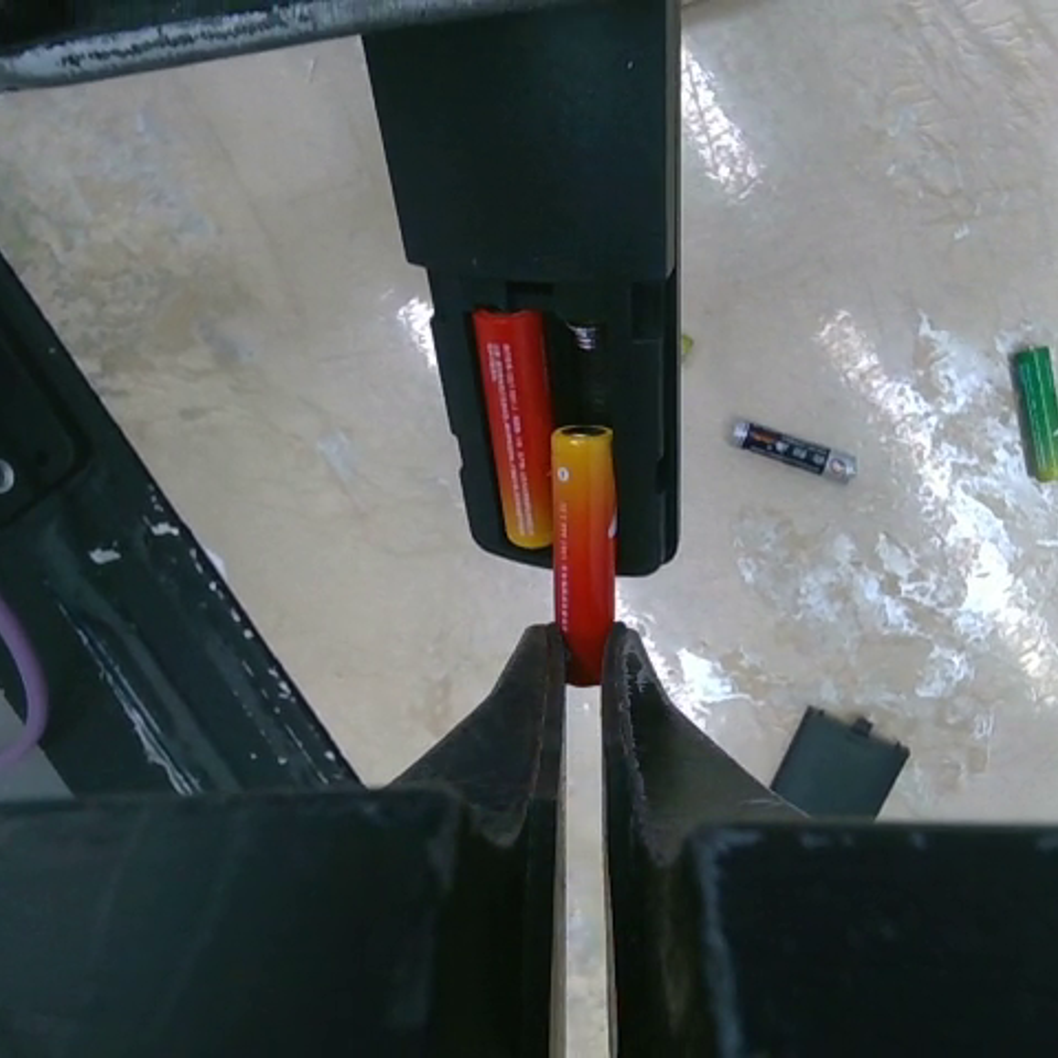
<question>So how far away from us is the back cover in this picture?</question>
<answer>12.1 in</answer>
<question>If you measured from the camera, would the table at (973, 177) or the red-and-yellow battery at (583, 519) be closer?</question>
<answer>The red-and-yellow battery</answer>
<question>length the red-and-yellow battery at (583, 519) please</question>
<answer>1.6 in</answer>
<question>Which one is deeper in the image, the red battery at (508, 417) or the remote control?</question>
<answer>The red battery</answer>
